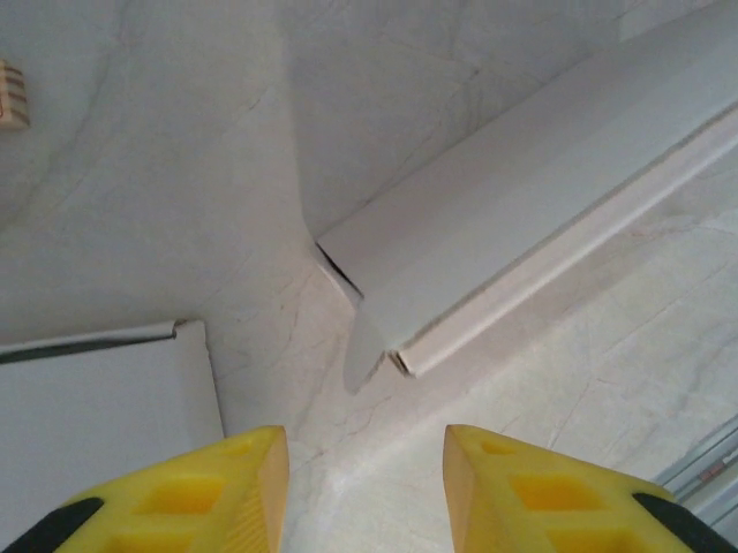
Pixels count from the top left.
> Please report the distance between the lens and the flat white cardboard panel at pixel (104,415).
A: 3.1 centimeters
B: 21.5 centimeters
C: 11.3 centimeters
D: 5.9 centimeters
B
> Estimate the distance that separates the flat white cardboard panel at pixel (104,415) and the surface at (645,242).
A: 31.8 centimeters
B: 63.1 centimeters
A
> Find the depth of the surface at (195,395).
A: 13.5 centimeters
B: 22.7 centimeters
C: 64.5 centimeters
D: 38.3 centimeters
B
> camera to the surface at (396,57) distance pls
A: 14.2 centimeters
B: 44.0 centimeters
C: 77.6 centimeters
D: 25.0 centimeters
D
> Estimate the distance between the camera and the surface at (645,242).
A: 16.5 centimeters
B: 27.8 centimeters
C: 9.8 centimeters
B
